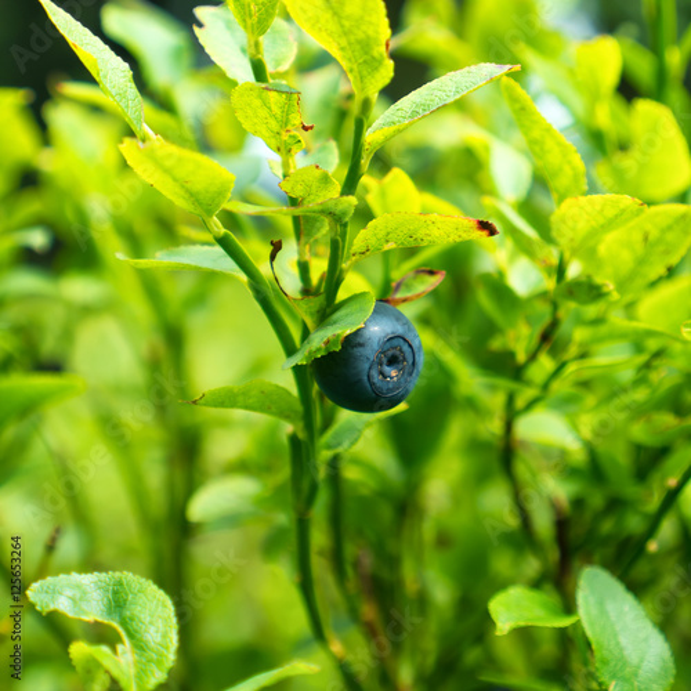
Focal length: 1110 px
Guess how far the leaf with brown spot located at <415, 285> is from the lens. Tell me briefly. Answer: 0.086 m or so.
